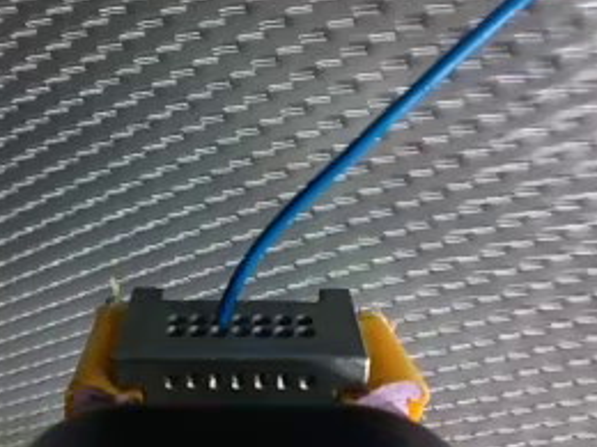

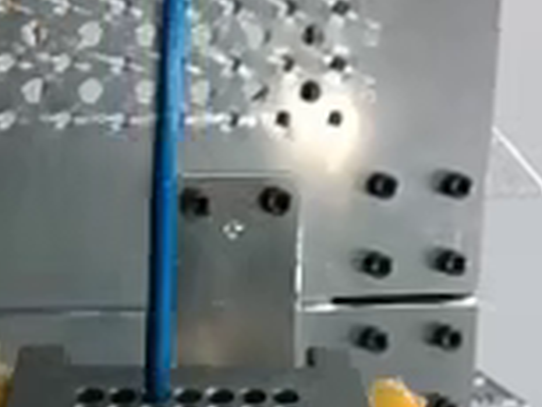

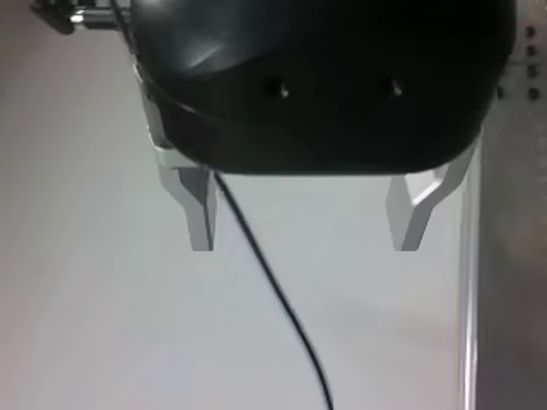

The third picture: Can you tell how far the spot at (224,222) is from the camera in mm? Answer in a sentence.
In camera coordinates, the spot at (224,222) has a depth of 451 millimetres.

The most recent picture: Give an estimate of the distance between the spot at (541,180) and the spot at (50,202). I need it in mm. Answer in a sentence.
The 3D distance between the spot at (541,180) and the spot at (50,202) comes to 481 millimetres.

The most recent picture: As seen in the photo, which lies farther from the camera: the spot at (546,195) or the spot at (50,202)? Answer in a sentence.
Between the spot at (546,195) and the spot at (50,202), the greater distance from the camera belongs to the spot at (50,202).

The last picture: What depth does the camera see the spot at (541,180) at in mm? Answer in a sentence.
From where the picture was taken, the spot at (541,180) is about 425 millimetres away.

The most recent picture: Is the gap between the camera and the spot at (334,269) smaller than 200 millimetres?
no

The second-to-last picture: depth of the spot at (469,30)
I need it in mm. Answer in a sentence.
The spot at (469,30) lies at roughly 406 millimetres from the camera.

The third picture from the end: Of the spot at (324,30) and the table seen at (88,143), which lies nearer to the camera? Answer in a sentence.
Comparing the spot at (324,30) with the table seen at (88,143), the nearer to the camera is the spot at (324,30).

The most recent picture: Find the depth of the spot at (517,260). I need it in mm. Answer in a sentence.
Along the camera's viewing axis, the spot at (517,260) is 385 millimetres out.

